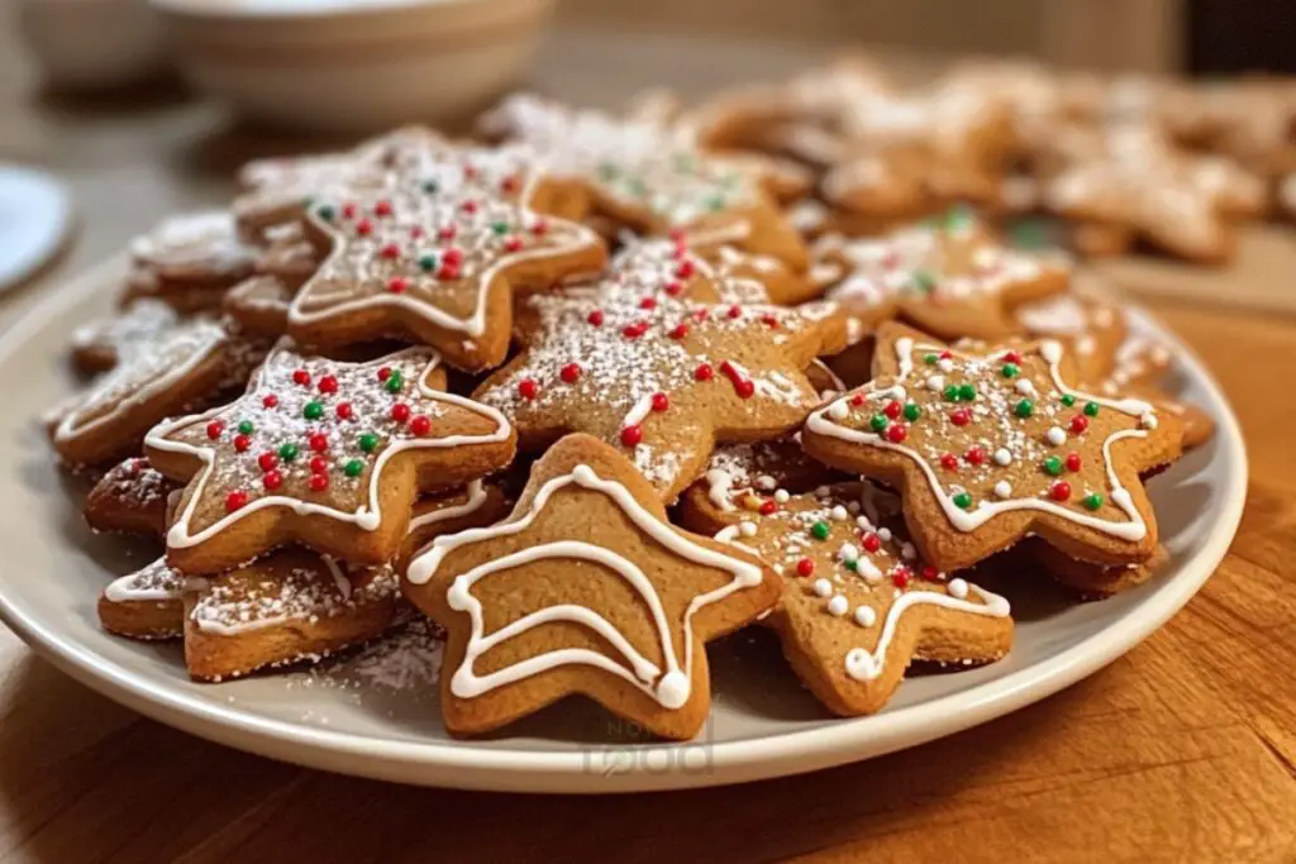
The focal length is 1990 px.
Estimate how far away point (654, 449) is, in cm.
42.6
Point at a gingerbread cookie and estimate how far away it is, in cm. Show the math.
Position in the image: (1000, 449)
Endpoints: (815, 411), (1142, 486)
Size in the image = sqrt((1142 - 815)^2 + (486 - 411)^2) = 335 px
Real size: about 7.3 cm
Distance = focal length * real size / size in the image = 1990 * 7.3 / 335 = 43.4 cm
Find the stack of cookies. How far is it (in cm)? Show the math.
Position in the image: (601, 423)
Endpoints: (57, 407), (1200, 438)
Size in the image = sqrt((1200 - 57)^2 + (438 - 407)^2) = 1143 px
Real size: about 25.3 cm
Distance = focal length * real size / size in the image = 1990 * 25.3 / 1143 = 44.0 cm
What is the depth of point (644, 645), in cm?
38.8
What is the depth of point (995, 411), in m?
0.44
